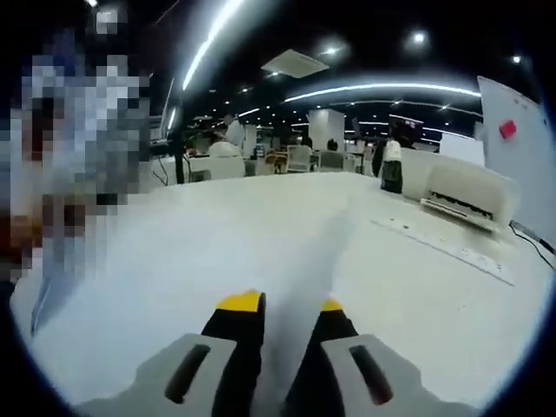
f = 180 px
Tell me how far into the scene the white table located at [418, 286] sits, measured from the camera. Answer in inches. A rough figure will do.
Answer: 5
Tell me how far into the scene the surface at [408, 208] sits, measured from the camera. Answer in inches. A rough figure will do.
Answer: 14
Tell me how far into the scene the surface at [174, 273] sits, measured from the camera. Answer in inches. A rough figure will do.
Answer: 5
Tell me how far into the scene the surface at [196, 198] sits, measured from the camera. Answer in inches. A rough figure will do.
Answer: 14
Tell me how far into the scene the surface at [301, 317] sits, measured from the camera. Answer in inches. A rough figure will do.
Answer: 4
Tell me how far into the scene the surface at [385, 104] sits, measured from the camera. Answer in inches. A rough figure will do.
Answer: 157
